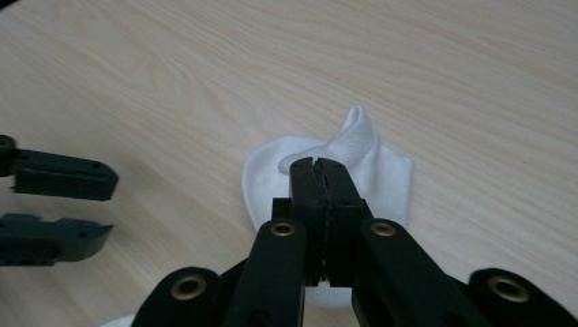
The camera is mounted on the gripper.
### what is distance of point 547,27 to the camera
24.3 centimeters

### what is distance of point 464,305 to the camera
4.8 centimeters

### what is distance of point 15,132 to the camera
21.4 centimeters

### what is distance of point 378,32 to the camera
24.8 centimeters

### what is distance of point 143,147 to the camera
20.3 centimeters

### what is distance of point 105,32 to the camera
26.2 centimeters

